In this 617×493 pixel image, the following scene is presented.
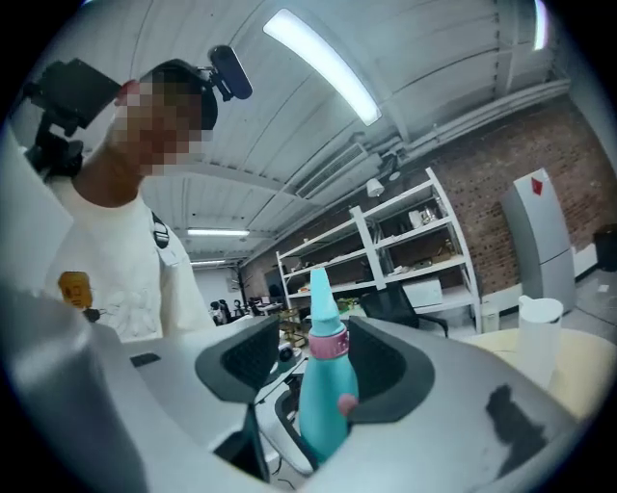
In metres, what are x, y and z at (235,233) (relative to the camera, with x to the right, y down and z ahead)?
(-1.620, -0.296, 2.854)

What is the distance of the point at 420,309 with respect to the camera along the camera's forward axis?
1337mm

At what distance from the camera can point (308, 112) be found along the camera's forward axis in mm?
1279

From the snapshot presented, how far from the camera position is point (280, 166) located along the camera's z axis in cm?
202.3

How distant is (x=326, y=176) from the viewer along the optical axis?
6.957 feet

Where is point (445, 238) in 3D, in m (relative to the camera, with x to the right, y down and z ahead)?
(1.905, -0.132, 1.645)

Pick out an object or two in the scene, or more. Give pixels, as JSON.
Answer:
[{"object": "pink collar", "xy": [328, 345]}]

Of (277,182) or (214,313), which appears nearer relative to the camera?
(277,182)

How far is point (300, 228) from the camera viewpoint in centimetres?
365.6

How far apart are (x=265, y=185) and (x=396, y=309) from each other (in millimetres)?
2400

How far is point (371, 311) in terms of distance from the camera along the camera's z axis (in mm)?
1305

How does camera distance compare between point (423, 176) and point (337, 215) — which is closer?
point (423, 176)

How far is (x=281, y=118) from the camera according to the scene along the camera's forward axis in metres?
1.29

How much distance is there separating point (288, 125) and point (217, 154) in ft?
3.15

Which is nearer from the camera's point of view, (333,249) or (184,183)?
(184,183)

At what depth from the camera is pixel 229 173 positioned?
5.621 ft

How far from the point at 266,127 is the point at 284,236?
2.91 metres

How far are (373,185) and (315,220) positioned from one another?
1.75 metres
